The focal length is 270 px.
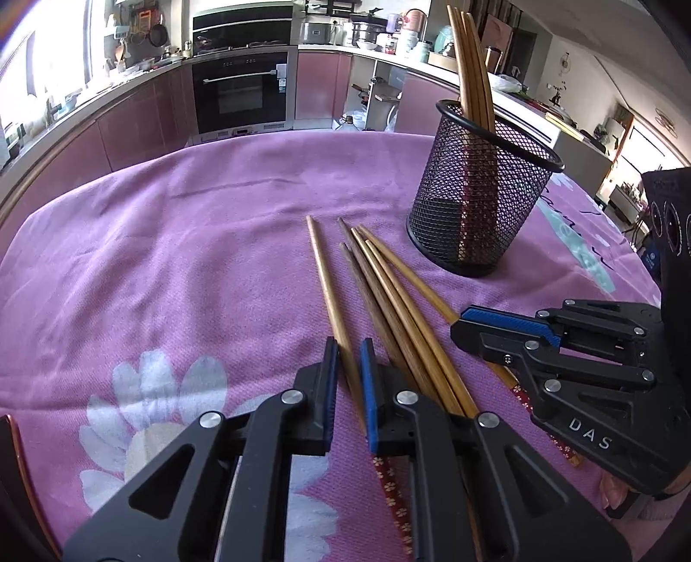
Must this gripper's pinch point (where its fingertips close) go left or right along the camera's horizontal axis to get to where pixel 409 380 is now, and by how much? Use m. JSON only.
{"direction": "right", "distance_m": 0.029}

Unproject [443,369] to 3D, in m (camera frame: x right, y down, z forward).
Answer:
(0.048, 0.045, 0.121)

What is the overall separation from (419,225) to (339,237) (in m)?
0.055

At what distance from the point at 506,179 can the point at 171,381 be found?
0.198 metres

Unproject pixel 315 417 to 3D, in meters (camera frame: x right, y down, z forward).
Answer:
(-0.010, 0.043, 0.074)

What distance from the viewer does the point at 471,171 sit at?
0.123m

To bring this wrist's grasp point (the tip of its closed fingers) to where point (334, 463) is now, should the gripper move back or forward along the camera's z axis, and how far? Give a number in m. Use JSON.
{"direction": "back", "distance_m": 0.038}

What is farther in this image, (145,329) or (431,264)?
(431,264)

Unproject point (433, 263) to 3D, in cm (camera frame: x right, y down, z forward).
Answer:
(5.8, -1.1, 17.3)

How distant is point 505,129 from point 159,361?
0.877 feet

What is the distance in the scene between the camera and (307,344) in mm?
127

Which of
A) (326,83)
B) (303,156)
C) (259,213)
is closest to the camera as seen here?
(259,213)

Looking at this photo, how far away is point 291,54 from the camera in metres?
1.424

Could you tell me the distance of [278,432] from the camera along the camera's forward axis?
6.2cm

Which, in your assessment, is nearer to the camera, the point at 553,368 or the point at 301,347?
the point at 553,368

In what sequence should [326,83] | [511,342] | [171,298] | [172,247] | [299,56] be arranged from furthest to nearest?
1. [326,83]
2. [299,56]
3. [172,247]
4. [171,298]
5. [511,342]

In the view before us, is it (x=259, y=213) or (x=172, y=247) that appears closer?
(x=172, y=247)

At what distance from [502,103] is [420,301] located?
0.781 meters

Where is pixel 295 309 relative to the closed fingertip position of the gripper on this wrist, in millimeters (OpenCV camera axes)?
(-27, -19, 7)

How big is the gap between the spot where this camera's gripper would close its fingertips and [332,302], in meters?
0.026

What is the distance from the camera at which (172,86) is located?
3.765 ft

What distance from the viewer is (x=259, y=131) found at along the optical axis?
1883 millimetres

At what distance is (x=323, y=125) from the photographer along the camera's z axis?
202.2cm

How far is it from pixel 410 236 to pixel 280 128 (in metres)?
2.225

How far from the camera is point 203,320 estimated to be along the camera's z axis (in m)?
0.125

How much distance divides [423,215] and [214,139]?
2.273 m

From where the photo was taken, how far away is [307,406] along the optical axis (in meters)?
0.078
